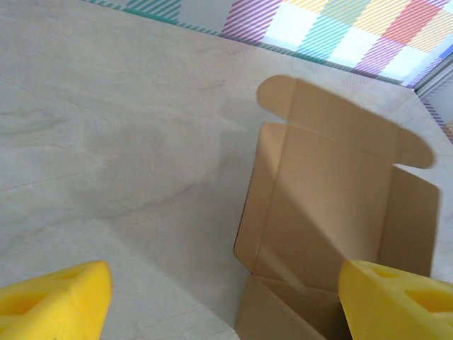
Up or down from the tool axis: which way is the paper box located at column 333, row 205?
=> down
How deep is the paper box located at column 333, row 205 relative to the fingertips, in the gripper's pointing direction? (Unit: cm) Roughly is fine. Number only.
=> 17
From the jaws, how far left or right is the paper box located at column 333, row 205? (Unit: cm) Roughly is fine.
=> right: 11
